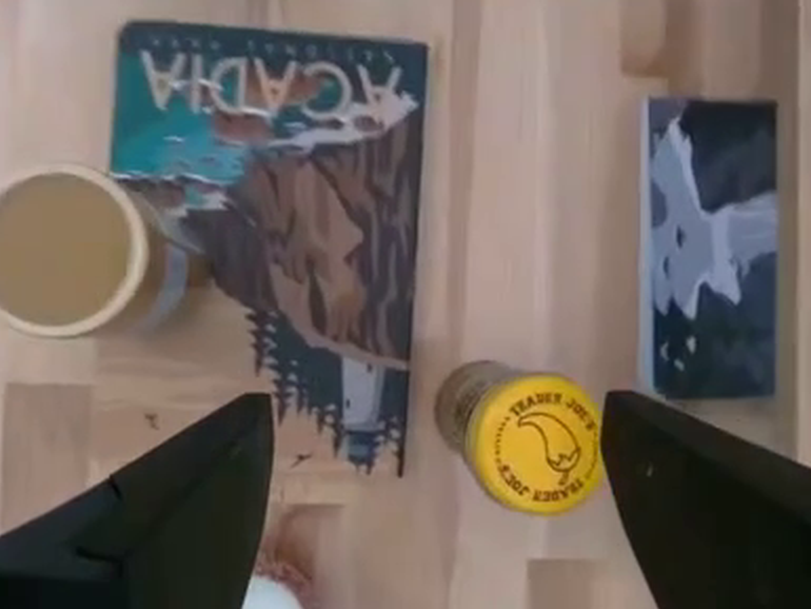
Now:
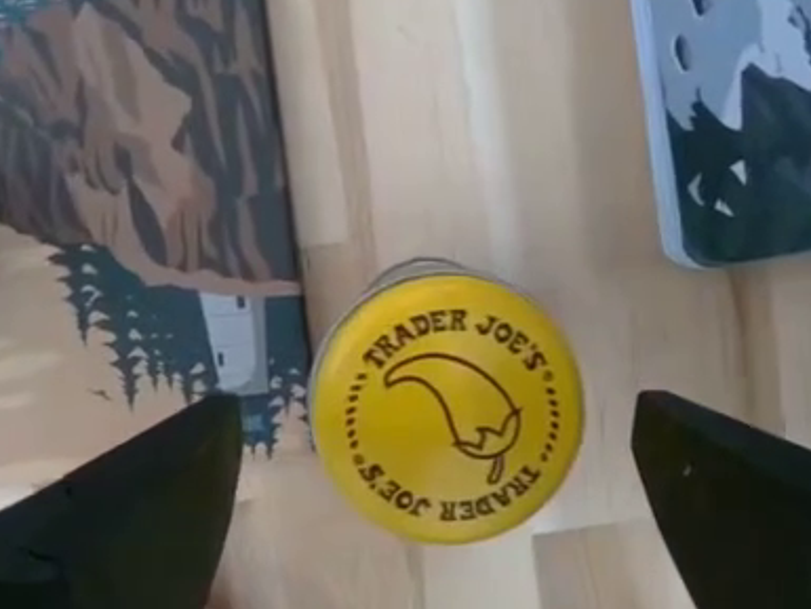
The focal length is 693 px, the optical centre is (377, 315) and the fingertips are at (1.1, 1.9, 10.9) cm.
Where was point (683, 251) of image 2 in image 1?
[653, 387]
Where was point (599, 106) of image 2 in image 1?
[612, 287]
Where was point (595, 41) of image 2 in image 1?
[615, 248]
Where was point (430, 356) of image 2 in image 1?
[542, 414]
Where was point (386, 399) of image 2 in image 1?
[517, 432]
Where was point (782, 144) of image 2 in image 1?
[718, 333]
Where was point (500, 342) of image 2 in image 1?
[575, 413]
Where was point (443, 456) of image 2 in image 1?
[540, 466]
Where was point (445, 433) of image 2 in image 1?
[543, 454]
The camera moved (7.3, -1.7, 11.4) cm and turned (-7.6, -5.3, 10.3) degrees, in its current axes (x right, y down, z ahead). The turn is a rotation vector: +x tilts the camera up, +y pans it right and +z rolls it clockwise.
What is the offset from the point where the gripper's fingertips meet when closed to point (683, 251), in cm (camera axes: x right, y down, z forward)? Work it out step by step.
Match in image 1: (653, 387)
Lens distortion: small
Corrected for the turn = (653, 387) rotated by (7.6, 5.3, -10.3) degrees = (731, 238)
Parallax in x = 731 - 683 = 48 px
Pixels from centre = 731 - 377 = 354 px
Depth = (focal length · move right - pixels from centre · move ahead) / parallax = (693 · 7.3 - 354 · 11.4) / 48 = (5058.9 - 4035.6) / 48 = 1023.3 / 48 = 21.3 cm
Right of the camera = (x - centre x) · depth / focal length = (683 - 377) · 21.3 / 693 = 9.4 cm
Down from the camera = (y - centre y) · depth / focal length = (251 - 315) · 21.3 / 693 = -2.0 cm
Offset = (right, down, depth) - fingertips = (9.4, -2.0, 21.3) - (1.1, 1.9, 10.9) = (8.3, -3.9, 10.4) cm
Would closing now pinch that exact spot? no
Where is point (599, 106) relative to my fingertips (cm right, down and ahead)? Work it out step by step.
Match in image 1: (612, 287)
Lens distortion: small
Corrected for the turn = (612, 287) rotated by (7.6, 5.3, -10.3) degrees = (673, 141)
Parallax in x = 673 - 599 = 74 px
Pixels from centre = 673 - 377 = 296 px
Depth = (focal length · move right - pixels from centre · move ahead) / parallax = (693 · 7.3 - 296 · 11.4) / 74 = (5058.9 - 3374.4) / 74 = 1684.5 / 74 = 22.8 cm
Right of the camera = (x - centre x) · depth / focal length = (599 - 377) · 22.8 / 693 = 7.3 cm
Down from the camera = (y - centre y) · depth / focal length = (106 - 315) · 22.8 / 693 = -6.9 cm
Offset = (right, down, depth) - fingertips = (7.3, -6.9, 22.8) - (1.1, 1.9, 10.9) = (6.2, -8.8, 11.9) cm
Would closing now pinch that exact spot? no
